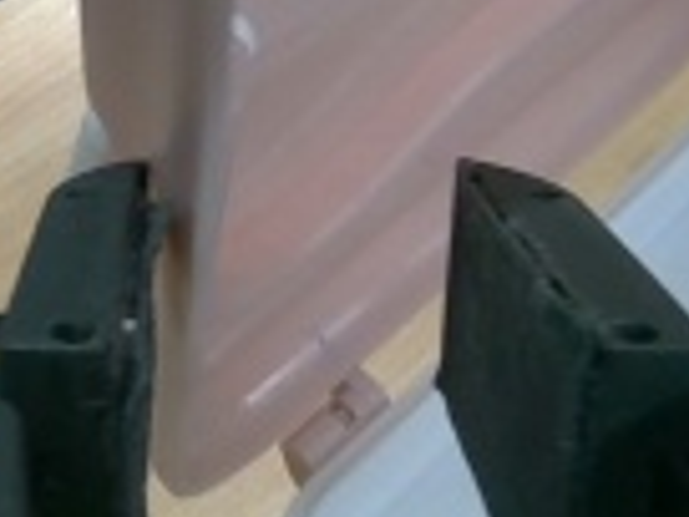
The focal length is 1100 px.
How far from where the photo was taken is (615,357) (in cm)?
7.4

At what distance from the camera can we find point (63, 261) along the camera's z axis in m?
0.082

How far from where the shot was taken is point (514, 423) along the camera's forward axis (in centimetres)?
8.6

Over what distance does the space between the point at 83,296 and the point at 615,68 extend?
169 millimetres

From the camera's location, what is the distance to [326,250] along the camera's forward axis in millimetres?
184

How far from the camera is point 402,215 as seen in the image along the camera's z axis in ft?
0.638

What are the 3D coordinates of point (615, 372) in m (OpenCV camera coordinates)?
(0.017, 0.007, 0.074)

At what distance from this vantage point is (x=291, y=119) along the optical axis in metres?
0.173

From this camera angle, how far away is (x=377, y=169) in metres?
0.191

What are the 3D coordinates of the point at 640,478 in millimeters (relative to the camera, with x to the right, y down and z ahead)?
(20, 15, 79)

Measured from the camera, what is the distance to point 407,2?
0.182 m

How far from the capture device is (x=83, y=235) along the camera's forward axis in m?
0.087

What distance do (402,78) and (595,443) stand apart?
0.405 ft

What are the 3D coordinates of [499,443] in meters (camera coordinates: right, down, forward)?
(0.012, 0.014, 0.089)
